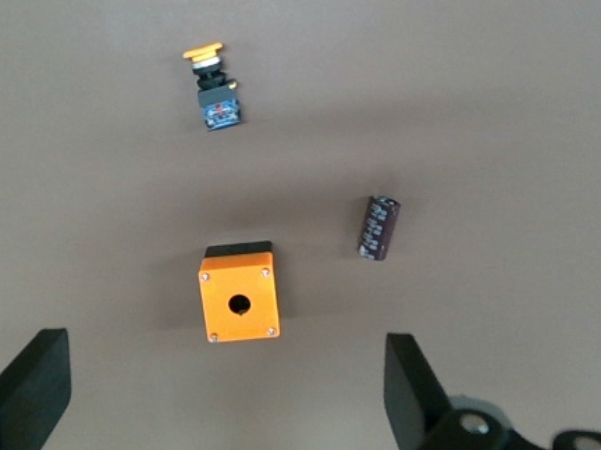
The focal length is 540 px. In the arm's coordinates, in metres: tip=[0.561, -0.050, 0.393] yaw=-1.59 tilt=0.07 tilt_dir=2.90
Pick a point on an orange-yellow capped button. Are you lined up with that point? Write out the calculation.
Orange-yellow capped button: pixel (214, 86)
Spot straight below the gripper: (259, 137)
Gap right in the picture ≈ -0.040 m
Gap up in the picture ≈ 0.054 m
Picture right, in the arm's axes = (cos(yaw), sin(yaw)) = (cos(-1.59), sin(-1.59)) = (-0.019, -1.000)
Picture up, in the arm's axes = (-sin(yaw), cos(yaw)) = (1.000, -0.019)
Move = gap right × picture right + gap up × picture up = -0.040 × (-0.019, -1.000) + 0.054 × (1.000, -0.019) = (0.055, 0.039) m
New position = tip + move = (0.561, -0.050) + (0.055, 0.039) = (0.616, -0.011) m
Length of the move = √(0.055² + 0.039²) = 0.067 m
Lined up (within 0.02 m)? 0.067 ≥ 0.02, so no
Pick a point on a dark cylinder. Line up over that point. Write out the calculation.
Dark cylinder: pixel (380, 228)
Spot straight below the gripper: (259, 137)
Gap right in the picture ≈ 0.121 m
Gap up in the picture ≈ -0.091 m
Picture right, in the arm's axes = (cos(yaw), sin(yaw)) = (cos(-1.59), sin(-1.59)) = (-0.019, -1.000)
Picture up, in the arm's axes = (-sin(yaw), cos(yaw)) = (1.000, -0.019)
Move = gap right × picture right + gap up × picture up = 0.121 × (-0.019, -1.000) + (-0.091) × (1.000, -0.019) = (-0.093, -0.119) m
New position = tip + move = (0.561, -0.050) + (-0.093, -0.119) = (0.468, -0.169) m
Length of the move = √((-0.093)² + (-0.119)²) = 0.151 m
Lined up before moving (within 0.02 m)? 0.151 ≥ 0.02, so no
